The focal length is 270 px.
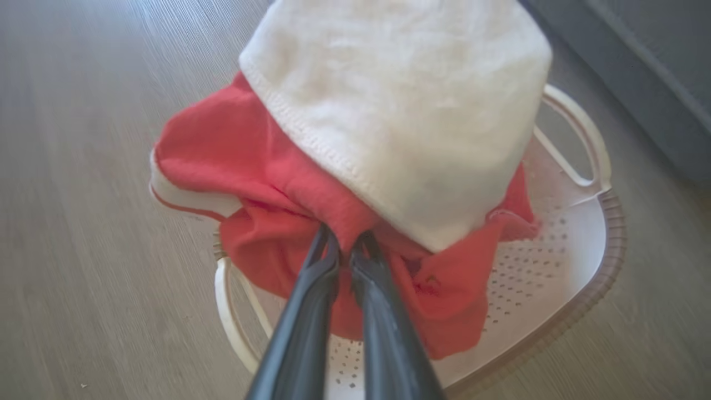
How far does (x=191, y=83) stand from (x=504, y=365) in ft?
1.88

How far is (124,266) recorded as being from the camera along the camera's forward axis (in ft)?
1.34

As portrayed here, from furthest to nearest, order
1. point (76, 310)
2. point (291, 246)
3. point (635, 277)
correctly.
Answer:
point (76, 310) > point (635, 277) > point (291, 246)

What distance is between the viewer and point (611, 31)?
0.26 m

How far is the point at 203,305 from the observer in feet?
1.25

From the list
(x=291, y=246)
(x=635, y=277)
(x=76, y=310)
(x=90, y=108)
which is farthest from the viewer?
(x=90, y=108)

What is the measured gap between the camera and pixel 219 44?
480 mm

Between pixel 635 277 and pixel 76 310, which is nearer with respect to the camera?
pixel 635 277

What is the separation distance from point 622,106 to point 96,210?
0.75 meters

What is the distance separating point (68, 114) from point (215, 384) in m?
0.55

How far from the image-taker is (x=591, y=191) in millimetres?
199

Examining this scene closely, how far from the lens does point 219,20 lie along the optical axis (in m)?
0.49

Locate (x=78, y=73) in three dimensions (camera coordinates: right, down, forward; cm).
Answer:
(-53.6, -23.0, 50.5)

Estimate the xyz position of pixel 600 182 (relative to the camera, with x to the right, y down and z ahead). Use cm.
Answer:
(17.2, -0.6, 18.4)

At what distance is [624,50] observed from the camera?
0.26 m

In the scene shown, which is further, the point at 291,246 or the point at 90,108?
the point at 90,108

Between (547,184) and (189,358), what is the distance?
1.583ft

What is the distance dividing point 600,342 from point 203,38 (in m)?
0.76

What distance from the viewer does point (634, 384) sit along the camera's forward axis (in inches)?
11.98

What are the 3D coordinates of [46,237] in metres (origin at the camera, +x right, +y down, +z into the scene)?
(-0.516, 0.078, 0.434)

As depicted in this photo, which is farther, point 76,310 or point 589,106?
point 76,310

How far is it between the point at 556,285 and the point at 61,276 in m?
0.67

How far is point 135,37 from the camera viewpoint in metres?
0.51
